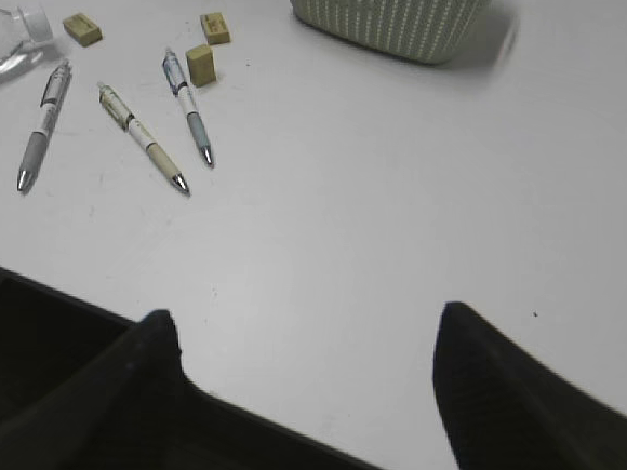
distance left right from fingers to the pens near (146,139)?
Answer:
128 millimeters left
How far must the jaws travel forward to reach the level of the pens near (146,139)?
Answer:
About 334 millimeters
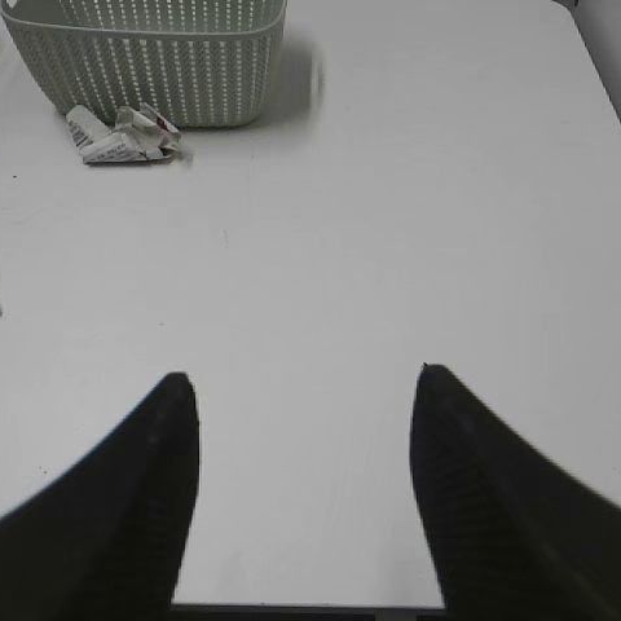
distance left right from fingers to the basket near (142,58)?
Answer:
112 millimeters left
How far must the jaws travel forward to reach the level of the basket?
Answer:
About 392 millimeters
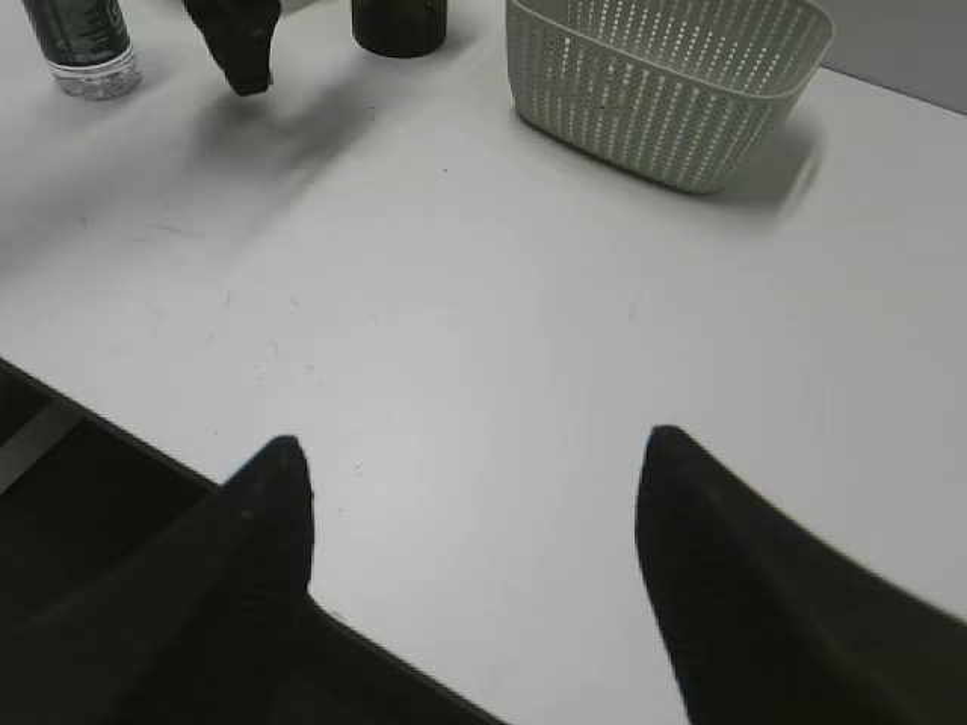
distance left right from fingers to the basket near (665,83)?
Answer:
121 millimeters right
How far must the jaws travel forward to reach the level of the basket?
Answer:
About 374 millimeters
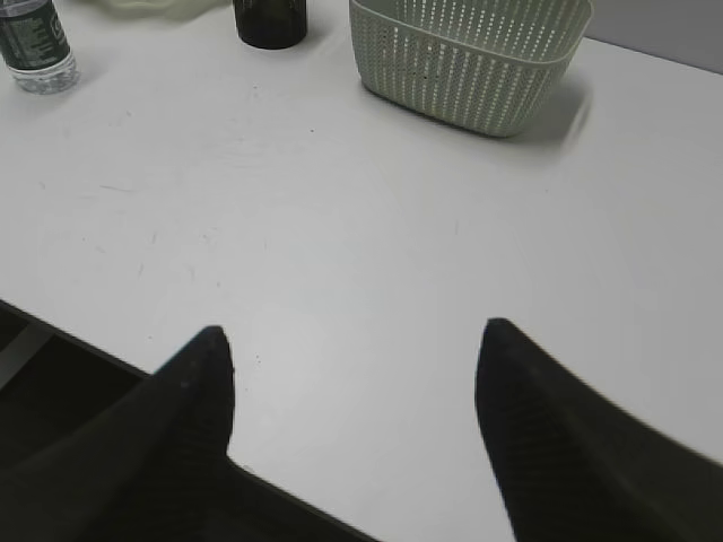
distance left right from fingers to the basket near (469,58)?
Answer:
98 millimeters right
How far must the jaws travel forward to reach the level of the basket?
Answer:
About 379 millimeters
